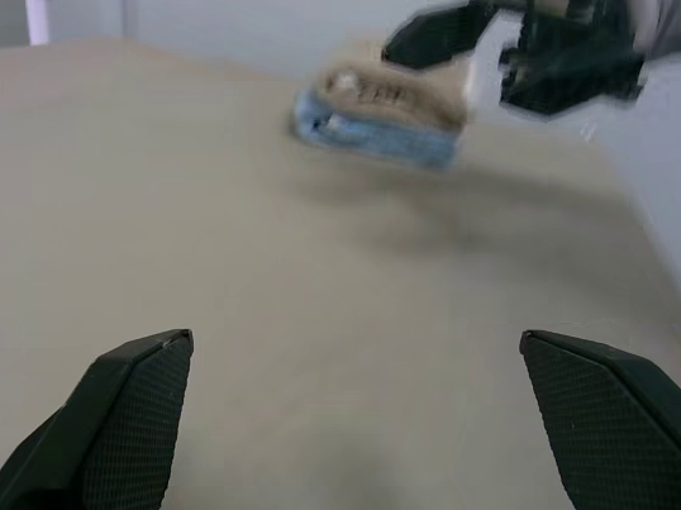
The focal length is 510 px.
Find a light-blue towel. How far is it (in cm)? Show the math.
Pixel: (429, 148)
Edge pixels: (293, 111), (452, 158)
Size in pixels = √((452 - 293)² + (158 - 111)²) = 166 px
True size ≈ 15.2 cm
Distance from the camera = focal length · true size / size in pixels = 510 · 15.2 / 166 = 46.7 cm
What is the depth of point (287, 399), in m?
0.186
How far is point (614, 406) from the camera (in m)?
0.073
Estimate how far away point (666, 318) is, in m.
0.282
